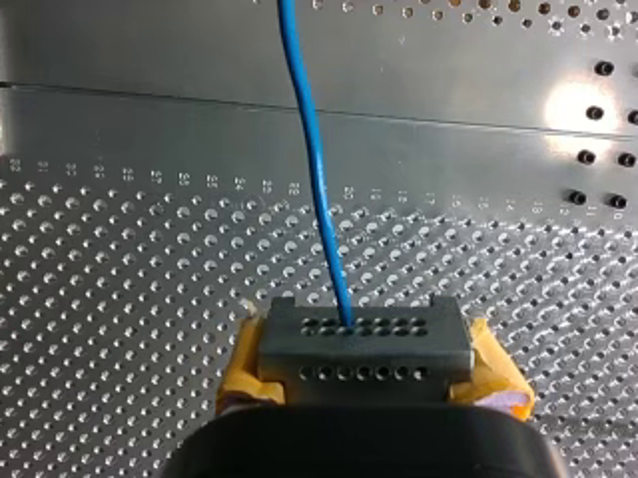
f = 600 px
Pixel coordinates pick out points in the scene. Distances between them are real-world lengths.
[INFO] pixel 447,54 to pixel 88,263 straight line: 30.4 centimetres.
[INFO] pixel 308,216 camera range: 44.7 centimetres.
[INFO] point-to-point distance pixel 308,216–pixel 0,245: 23.1 centimetres.
